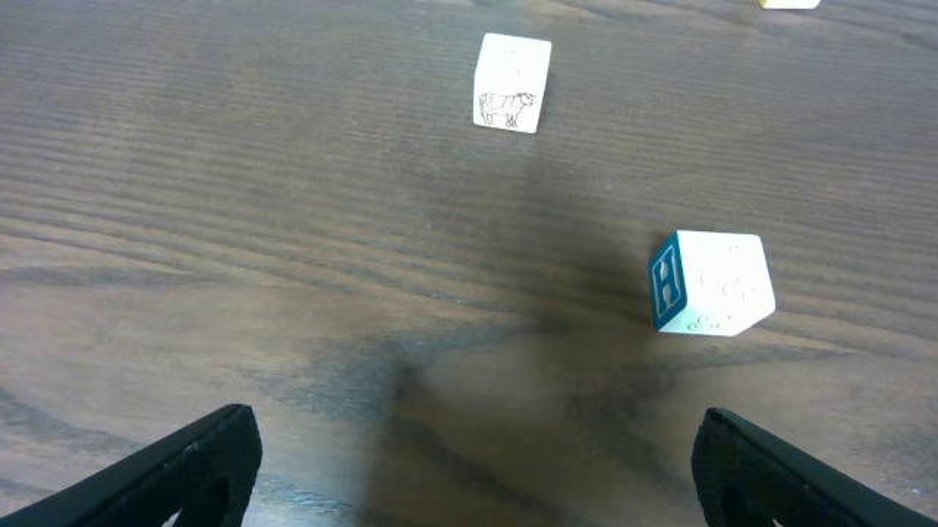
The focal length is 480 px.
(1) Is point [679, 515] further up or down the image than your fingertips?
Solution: Point [679, 515] is further down in the image.
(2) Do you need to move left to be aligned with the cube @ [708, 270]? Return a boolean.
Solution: False
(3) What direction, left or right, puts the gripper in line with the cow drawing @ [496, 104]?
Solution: Right!
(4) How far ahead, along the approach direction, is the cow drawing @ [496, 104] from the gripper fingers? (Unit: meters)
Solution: 0.153 meters from the fingertips.
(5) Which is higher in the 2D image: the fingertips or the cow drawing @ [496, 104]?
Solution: In the 2D image, the cow drawing @ [496, 104] appears higher than the fingertips.
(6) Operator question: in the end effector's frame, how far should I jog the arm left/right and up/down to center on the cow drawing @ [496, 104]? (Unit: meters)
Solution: It's 0.011 meters right and 0.043 meters up.
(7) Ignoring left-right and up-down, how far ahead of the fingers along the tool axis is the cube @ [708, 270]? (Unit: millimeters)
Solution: About 77 millimeters.
